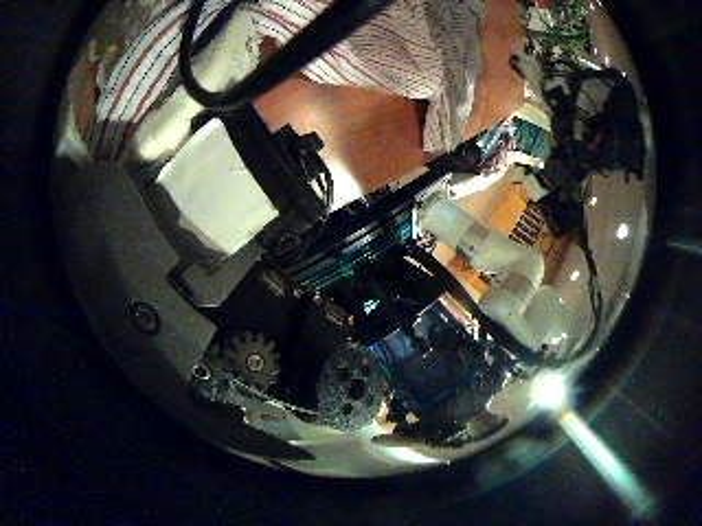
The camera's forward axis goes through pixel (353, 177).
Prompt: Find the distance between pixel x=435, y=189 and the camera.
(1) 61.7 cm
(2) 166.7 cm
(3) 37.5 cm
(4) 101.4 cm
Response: 3

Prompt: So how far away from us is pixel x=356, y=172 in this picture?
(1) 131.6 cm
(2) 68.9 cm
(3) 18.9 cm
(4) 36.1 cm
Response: 3

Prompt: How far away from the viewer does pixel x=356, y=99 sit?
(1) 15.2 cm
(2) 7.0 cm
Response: 1

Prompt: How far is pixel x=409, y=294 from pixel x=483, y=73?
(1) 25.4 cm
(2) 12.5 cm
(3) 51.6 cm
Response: 3

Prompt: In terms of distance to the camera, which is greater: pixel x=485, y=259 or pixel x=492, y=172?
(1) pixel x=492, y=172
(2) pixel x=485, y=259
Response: 1

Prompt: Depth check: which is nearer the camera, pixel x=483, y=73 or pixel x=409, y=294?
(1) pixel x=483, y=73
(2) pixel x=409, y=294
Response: 1

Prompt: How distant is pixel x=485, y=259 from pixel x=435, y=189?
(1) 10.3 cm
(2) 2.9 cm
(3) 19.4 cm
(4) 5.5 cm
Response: 3

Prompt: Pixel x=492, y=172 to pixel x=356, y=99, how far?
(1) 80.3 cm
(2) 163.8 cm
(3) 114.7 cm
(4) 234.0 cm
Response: 1

